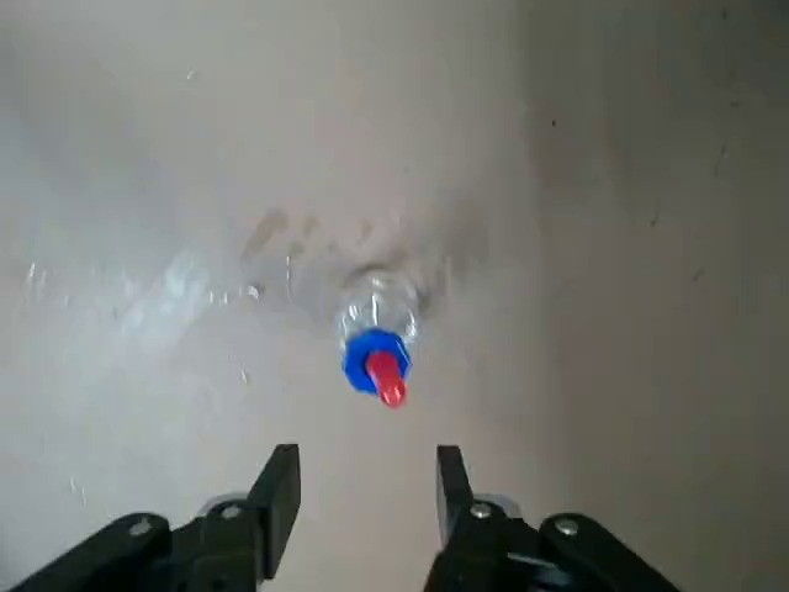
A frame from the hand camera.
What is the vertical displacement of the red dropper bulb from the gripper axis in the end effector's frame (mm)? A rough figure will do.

10 up

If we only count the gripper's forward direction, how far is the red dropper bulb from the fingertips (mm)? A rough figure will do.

86

